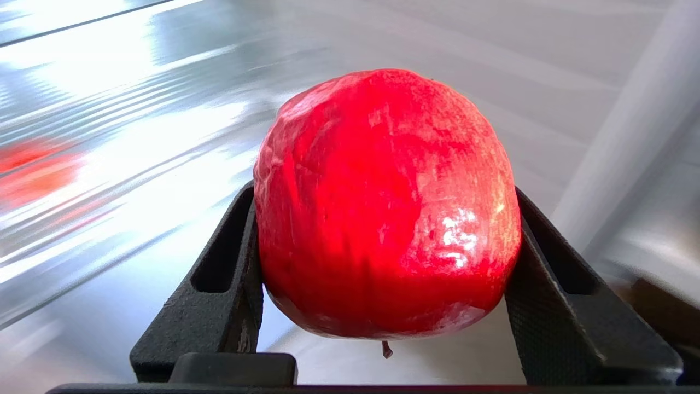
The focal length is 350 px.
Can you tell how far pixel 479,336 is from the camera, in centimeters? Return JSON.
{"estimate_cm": 117.0}
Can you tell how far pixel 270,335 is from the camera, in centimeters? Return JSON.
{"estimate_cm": 107.6}
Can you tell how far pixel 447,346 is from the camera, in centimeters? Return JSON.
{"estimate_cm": 115.3}
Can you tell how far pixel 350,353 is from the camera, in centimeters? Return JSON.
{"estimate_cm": 115.4}
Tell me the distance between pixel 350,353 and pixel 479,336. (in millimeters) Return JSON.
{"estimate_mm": 432}
